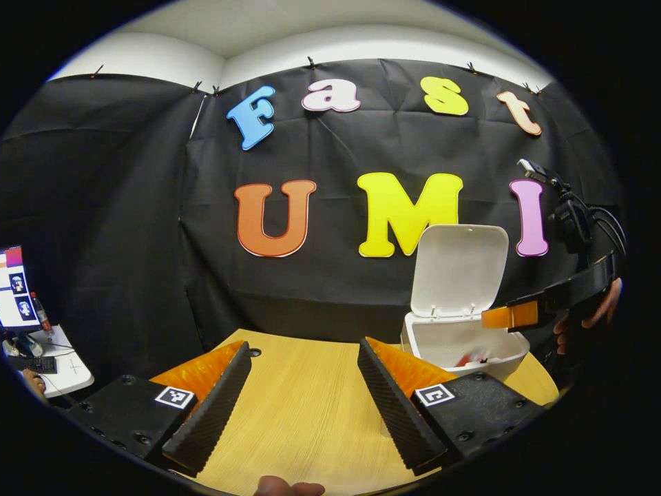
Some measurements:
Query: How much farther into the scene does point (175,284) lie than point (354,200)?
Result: 10 centimeters, approximately.
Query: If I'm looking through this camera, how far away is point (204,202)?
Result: About 70 centimeters from the camera.
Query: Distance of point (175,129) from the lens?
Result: Maybe 65 centimeters.
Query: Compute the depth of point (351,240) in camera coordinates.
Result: 61 centimeters.
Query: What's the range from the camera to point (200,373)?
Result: 8 centimeters from the camera.
